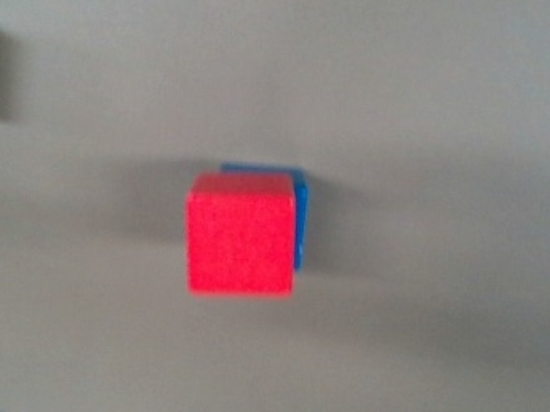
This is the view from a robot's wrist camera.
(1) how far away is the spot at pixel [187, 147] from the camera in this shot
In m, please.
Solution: 0.372 metres
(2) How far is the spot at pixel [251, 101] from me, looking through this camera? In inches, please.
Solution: 14.4 inches
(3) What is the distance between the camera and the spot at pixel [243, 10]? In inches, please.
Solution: 13.8 inches
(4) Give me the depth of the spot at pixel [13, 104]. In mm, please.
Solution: 365 millimetres
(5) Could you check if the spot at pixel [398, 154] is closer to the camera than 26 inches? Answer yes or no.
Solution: Yes
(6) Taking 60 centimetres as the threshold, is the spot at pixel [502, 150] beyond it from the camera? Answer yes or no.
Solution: No
